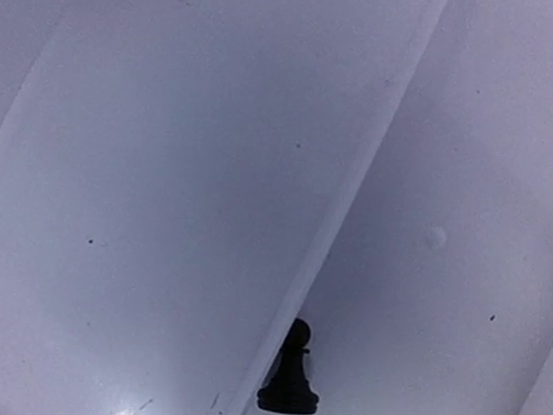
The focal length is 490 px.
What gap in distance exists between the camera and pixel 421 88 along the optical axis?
0.13m

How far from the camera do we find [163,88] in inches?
5.16

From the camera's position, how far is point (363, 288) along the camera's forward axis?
128mm

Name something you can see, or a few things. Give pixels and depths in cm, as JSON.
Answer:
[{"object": "lone black pawn", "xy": [290, 371], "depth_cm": 12.7}]

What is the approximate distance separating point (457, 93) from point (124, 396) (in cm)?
12.8

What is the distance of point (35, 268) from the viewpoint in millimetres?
129

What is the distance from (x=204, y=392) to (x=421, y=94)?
10.3 cm

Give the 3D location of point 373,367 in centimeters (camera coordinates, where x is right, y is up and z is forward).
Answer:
(2.6, -4.4, 12.7)

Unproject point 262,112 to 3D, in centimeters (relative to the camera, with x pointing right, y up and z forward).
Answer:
(-0.4, 2.6, 13.1)

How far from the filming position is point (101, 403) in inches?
4.98

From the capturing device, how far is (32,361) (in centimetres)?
12.7

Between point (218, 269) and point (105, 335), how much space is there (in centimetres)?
3.8

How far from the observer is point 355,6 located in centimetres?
13.3

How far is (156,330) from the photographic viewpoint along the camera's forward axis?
0.418 ft
